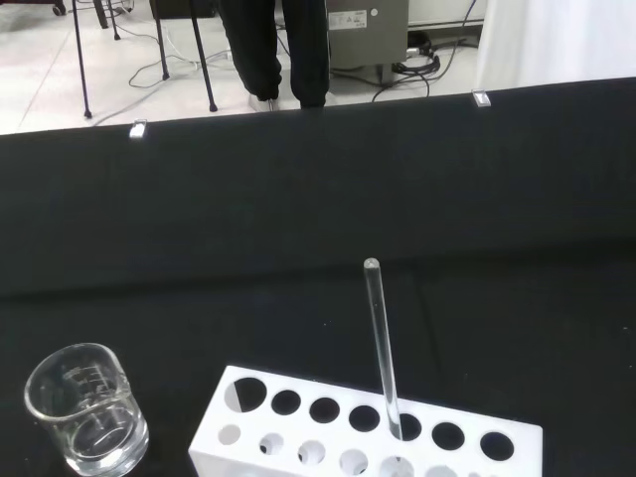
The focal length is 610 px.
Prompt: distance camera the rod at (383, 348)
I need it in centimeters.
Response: about 34.7 cm

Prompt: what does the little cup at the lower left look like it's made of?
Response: it looks like it's made of clear glass.

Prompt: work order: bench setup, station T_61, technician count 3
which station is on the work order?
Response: the work order lists station T_61.

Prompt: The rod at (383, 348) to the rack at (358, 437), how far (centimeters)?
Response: about 9.4 cm

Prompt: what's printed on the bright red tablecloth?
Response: the tablecloth is black, not red

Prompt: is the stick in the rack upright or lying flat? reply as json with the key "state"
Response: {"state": "upright"}

